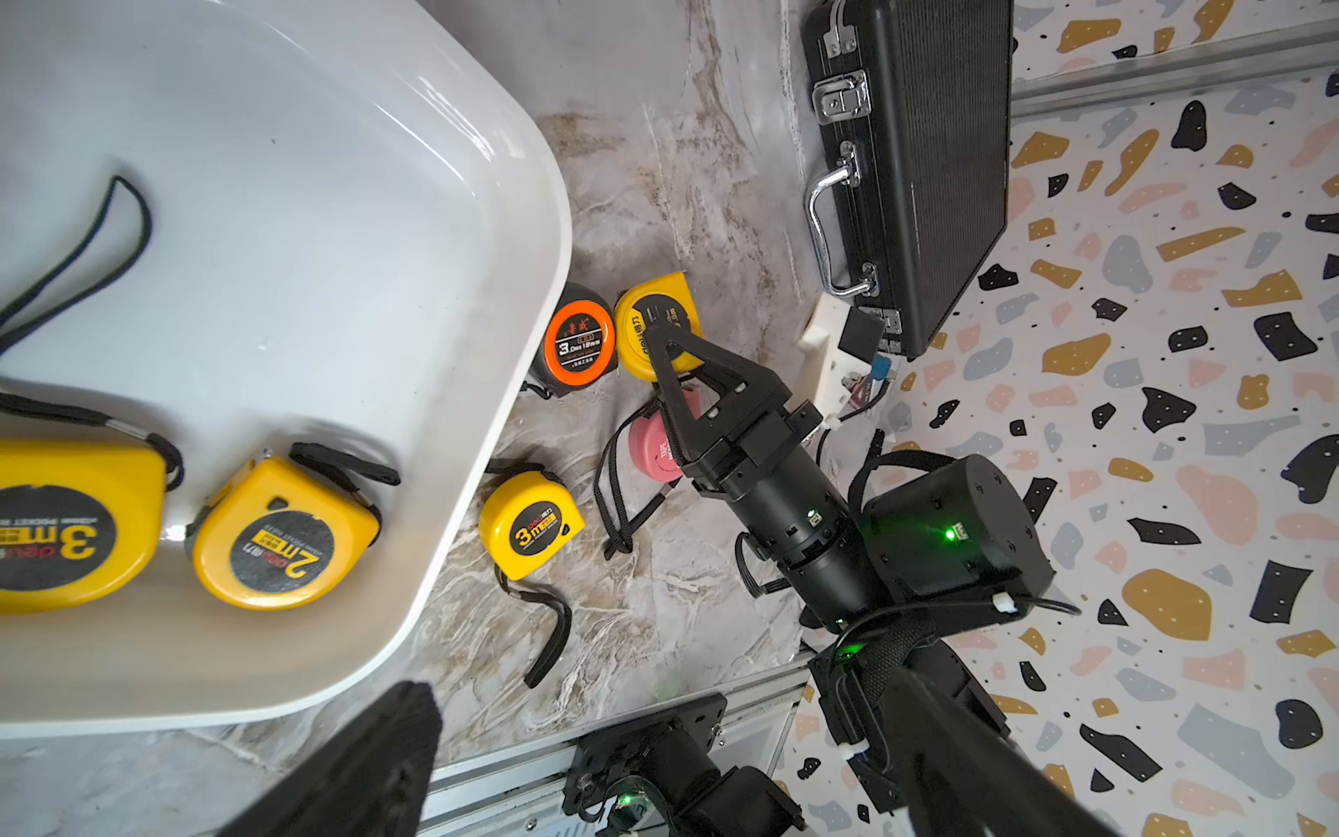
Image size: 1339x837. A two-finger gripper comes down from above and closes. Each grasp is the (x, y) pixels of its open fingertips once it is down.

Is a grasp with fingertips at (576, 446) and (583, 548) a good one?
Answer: No

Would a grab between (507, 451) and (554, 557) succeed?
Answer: Yes

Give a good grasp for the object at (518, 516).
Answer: [[468, 559], [572, 474]]

